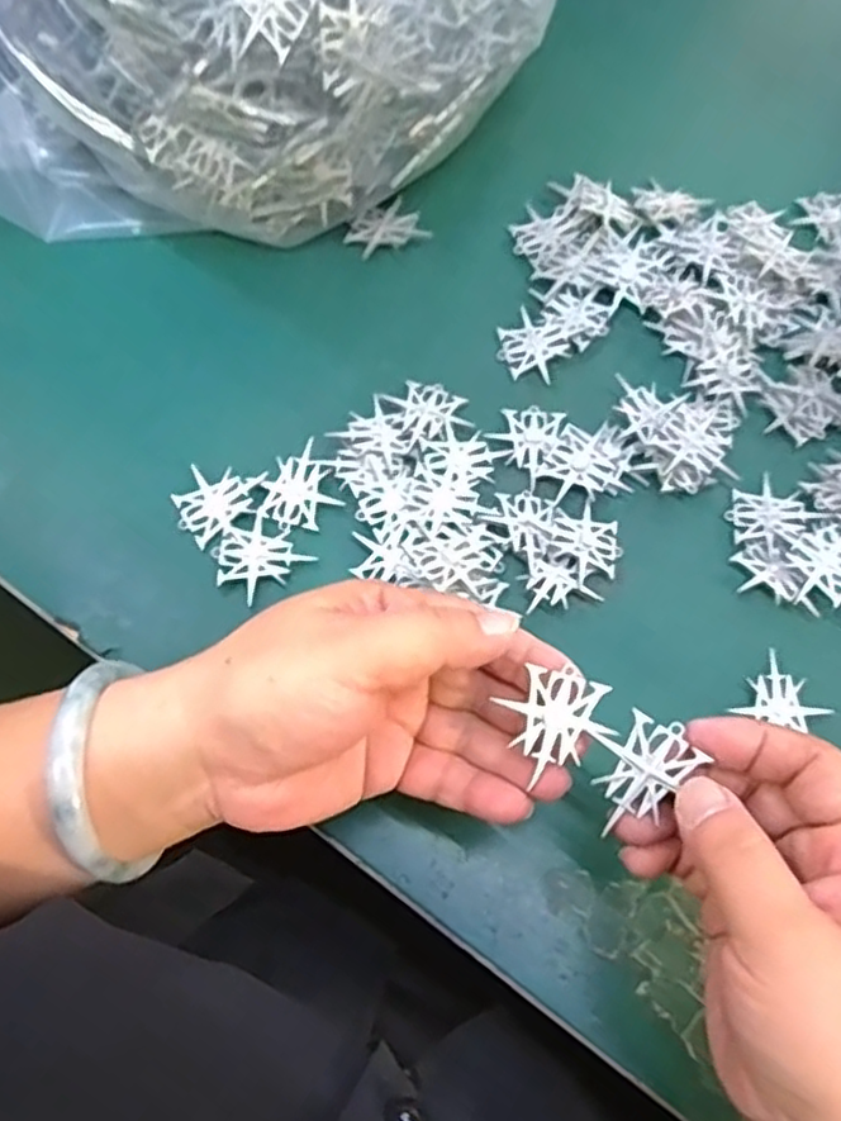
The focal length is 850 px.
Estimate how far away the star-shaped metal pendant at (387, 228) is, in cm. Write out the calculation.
Endpoints: (345, 244), (418, 215)
True size ≈ 3.8 cm
Apparent size = √((418 - 345)² + (244 - 215)²) = 79 px
Depth = focal length × true size / apparent size = 850 × 3.8 / 79 = 40.9 cm
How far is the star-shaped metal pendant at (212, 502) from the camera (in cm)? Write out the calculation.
Endpoints: (171, 501), (254, 501)
True size ≈ 3.4 cm
Apparent size = 254 - 171 = 83 px
Depth = focal length × true size / apparent size = 850 × 3.4 / 83 = 34.8 cm
